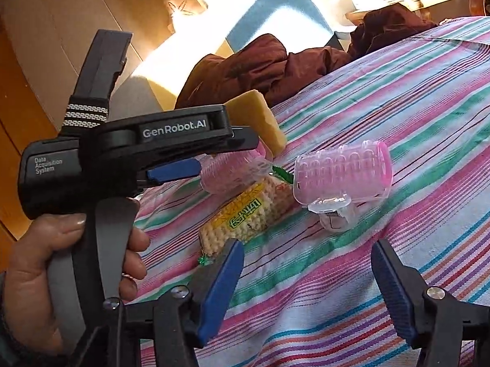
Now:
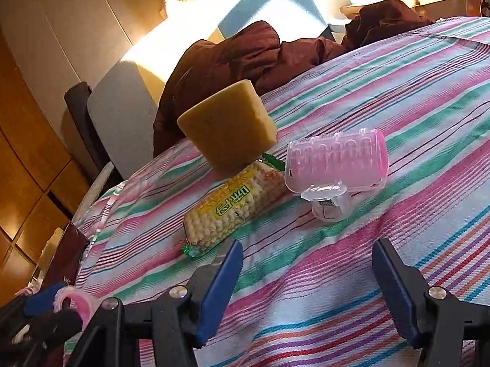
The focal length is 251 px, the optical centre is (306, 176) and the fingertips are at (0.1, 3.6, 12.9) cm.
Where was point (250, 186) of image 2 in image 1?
[261, 199]
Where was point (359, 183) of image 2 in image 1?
[362, 193]
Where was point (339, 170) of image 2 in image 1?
[343, 182]
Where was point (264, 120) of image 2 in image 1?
[275, 132]
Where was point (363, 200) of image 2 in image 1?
[369, 210]
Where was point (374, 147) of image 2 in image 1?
[376, 158]
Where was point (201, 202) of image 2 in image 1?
[216, 215]
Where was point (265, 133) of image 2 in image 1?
[275, 146]
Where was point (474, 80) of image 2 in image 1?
[477, 84]
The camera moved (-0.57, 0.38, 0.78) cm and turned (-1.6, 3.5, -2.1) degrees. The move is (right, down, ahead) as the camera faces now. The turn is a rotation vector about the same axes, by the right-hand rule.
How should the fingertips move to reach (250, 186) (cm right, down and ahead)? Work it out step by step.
In image 1: (261, 199)
Lens distortion: small
With the camera's turn undone = (261, 199) rotated by (1.6, -3.5, 2.1) degrees = (244, 190)
Shift in x = 244 - 250 = -6 px, too small to triangulate
Depth by eye ≈ 19.0 cm
Right of the camera = (x - centre x) × depth / focal length = (250 - 306) × 19.0 / 251 = -4.2 cm
Down from the camera = (y - centre y) × depth / focal length = (186 - 176) × 19.0 / 251 = 0.8 cm
From the fingertips = (right, down, depth) - fingertips = (-4.2, 0.8, 19.0) - (0.1, 3.6, 12.9) = (-4.3, -2.8, 6.1) cm
Between the fingers? no
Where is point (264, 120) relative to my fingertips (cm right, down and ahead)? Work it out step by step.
In image 1: (275, 132)
Lens distortion: small
With the camera's turn undone = (275, 132) rotated by (1.6, -3.5, 2.1) degrees = (261, 123)
Shift in x = 261 - 264 = -3 px, too small to triangulate
Depth by eye ≈ 23.5 cm
Right of the camera ≈ -4.1 cm
Down from the camera ≈ -5.4 cm
From the fingertips = (right, down, depth) - fingertips = (-4.1, -5.4, 23.5) - (0.1, 3.6, 12.9) = (-4.2, -9.0, 10.6) cm
Between the fingers? no
